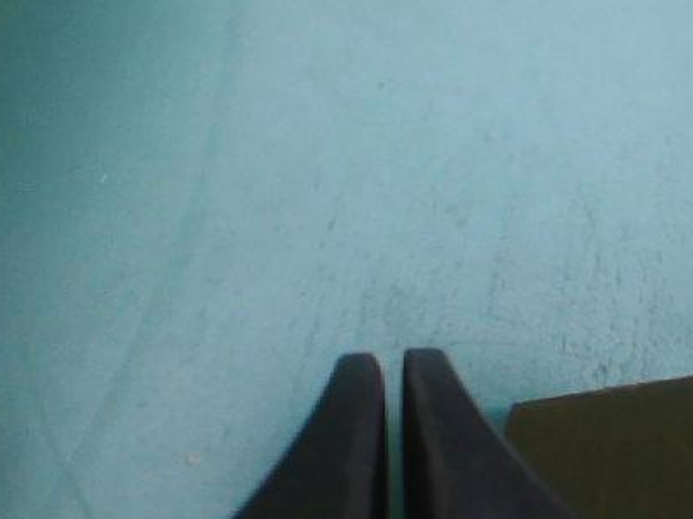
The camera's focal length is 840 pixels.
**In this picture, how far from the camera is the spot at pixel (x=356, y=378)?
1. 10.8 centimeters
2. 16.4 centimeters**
1

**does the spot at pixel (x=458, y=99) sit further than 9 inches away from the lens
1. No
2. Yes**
2

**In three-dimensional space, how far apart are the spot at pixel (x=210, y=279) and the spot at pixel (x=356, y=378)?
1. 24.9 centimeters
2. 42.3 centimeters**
1

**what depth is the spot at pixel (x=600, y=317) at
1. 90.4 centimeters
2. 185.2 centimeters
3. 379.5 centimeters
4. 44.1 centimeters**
4

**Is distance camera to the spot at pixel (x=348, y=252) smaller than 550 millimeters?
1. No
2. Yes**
2

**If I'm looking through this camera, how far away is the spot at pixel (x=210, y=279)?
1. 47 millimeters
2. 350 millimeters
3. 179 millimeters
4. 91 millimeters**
2

